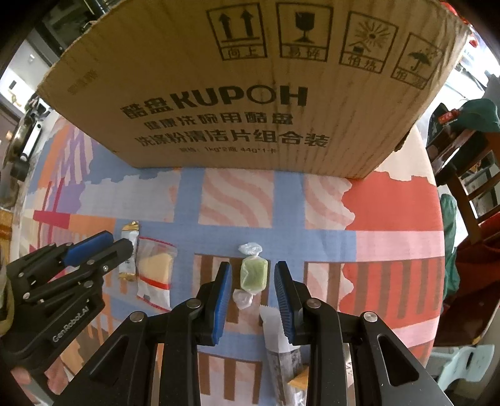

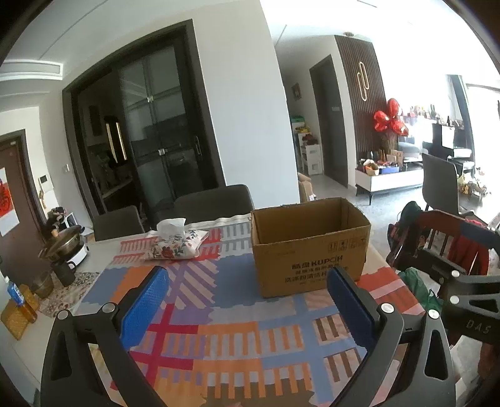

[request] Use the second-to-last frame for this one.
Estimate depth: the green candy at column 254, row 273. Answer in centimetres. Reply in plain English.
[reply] It's 13.3 cm away.
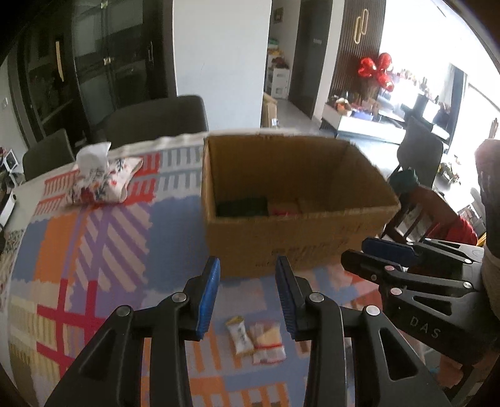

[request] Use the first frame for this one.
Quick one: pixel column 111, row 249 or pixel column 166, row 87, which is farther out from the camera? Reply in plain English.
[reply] The farther one is pixel column 111, row 249.
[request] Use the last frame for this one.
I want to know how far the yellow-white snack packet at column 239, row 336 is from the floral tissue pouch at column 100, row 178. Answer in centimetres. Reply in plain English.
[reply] The distance is about 40.2 cm.
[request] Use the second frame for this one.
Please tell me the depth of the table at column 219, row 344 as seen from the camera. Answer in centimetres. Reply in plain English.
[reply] 30.2 cm from the camera.
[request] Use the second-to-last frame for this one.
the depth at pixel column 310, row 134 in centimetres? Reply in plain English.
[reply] Looks like 364.5 cm.
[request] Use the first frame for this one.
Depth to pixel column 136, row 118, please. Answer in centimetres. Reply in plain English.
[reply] Maybe 9.2 cm.
